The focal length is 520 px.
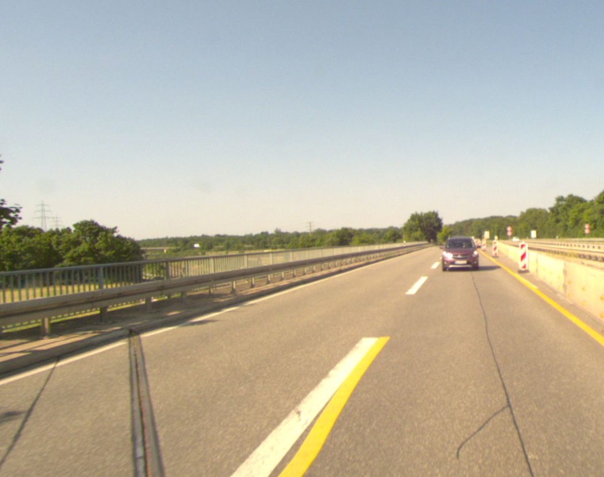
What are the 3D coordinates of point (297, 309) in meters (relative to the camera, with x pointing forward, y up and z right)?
(12.67, -1.65, 0.08)

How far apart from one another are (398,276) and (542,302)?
972 cm

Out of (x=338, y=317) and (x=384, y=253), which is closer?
(x=338, y=317)

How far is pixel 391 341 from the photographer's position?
8.28 metres

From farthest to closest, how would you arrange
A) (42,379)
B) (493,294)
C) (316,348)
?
(493,294), (316,348), (42,379)

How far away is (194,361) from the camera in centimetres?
801

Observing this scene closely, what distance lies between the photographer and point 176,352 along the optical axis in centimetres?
867

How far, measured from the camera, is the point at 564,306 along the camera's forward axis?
1060 centimetres

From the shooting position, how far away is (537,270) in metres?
16.5

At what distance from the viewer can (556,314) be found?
9615mm

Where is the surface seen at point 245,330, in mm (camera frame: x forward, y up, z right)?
(10259, -1668, -837)

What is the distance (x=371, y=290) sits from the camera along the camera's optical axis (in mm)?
16218

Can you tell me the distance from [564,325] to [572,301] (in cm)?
173

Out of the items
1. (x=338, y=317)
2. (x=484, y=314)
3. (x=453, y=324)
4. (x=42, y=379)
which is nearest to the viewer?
(x=42, y=379)

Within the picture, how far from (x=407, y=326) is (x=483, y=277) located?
10712mm

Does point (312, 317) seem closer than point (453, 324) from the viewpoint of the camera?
No

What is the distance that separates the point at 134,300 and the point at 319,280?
1018cm

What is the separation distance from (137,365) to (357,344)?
293 centimetres

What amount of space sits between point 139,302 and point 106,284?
1.52 meters

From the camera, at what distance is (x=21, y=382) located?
7643 millimetres

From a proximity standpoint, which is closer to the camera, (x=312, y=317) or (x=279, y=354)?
(x=279, y=354)

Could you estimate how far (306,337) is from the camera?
29.9 feet

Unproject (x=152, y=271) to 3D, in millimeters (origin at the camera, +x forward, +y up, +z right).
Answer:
(13929, -788, -3165)
